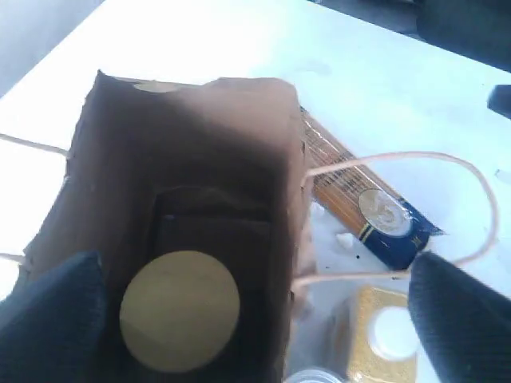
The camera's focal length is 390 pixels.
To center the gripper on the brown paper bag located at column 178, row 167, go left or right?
Left for the brown paper bag located at column 178, row 167.
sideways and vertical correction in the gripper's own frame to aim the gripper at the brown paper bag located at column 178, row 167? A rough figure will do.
Move the gripper 80 mm to the left and 65 mm down.
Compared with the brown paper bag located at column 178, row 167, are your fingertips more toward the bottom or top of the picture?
The fingertips are nearer the bottom of the picture than the brown paper bag located at column 178, row 167.
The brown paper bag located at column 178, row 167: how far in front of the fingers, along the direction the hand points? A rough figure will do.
Approx. 279 mm.
